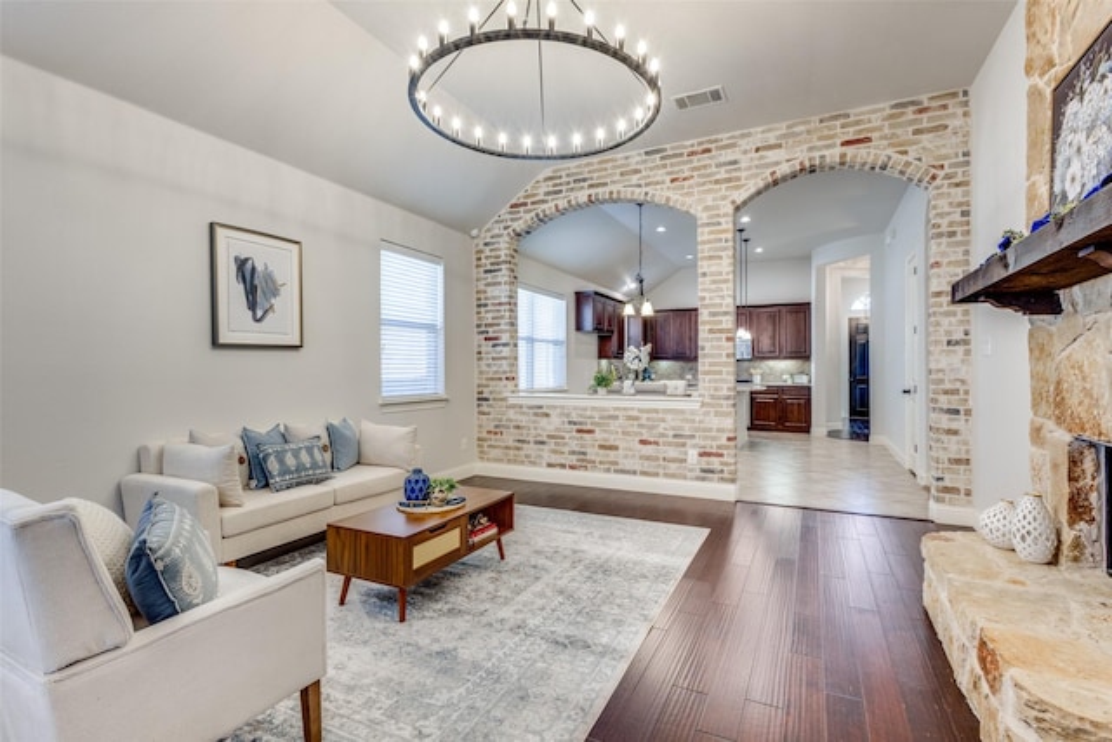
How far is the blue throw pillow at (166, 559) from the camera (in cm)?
147.0
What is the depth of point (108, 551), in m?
1.549
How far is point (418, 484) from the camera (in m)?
3.139
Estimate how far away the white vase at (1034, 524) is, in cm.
227.5
